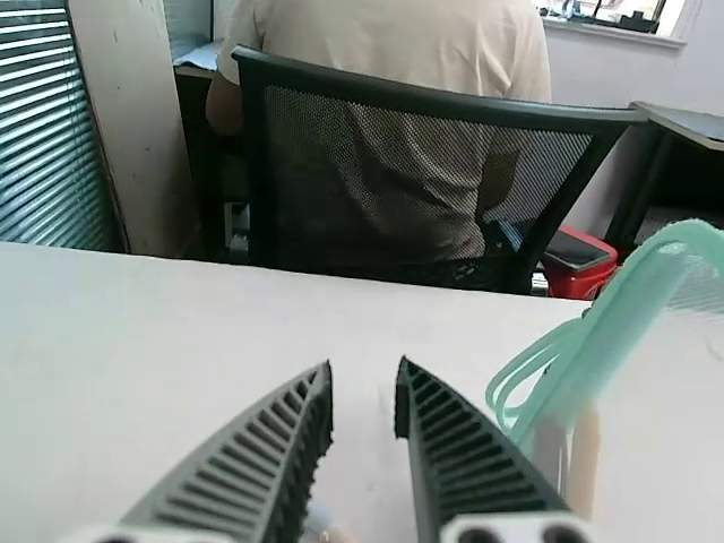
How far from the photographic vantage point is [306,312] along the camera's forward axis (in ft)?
1.504

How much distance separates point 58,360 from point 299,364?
0.175m

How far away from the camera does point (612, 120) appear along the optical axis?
59.7 centimetres

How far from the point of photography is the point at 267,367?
0.391 metres

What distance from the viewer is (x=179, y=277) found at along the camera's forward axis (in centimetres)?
48.8

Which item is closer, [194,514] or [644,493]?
[194,514]

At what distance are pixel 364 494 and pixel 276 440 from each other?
225 millimetres

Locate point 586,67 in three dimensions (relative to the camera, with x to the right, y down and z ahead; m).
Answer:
(0.908, -0.831, 2.079)

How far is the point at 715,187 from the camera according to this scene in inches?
80.37

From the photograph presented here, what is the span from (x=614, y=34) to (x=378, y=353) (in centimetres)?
213.7

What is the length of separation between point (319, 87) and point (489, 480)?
54.5 cm

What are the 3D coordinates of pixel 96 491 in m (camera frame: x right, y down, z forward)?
(-0.148, 0.122, 0.286)

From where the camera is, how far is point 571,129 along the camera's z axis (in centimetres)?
59.7

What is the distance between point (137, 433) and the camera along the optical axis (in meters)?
0.324

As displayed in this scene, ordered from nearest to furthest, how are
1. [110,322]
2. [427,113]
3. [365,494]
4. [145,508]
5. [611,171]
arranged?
[145,508]
[365,494]
[110,322]
[427,113]
[611,171]

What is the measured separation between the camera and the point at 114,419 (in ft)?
1.091

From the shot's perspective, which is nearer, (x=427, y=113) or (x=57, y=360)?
(x=57, y=360)

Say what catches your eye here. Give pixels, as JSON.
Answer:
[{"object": "black mesh chair", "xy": [407, 170]}, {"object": "pouch", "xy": [606, 335]}]
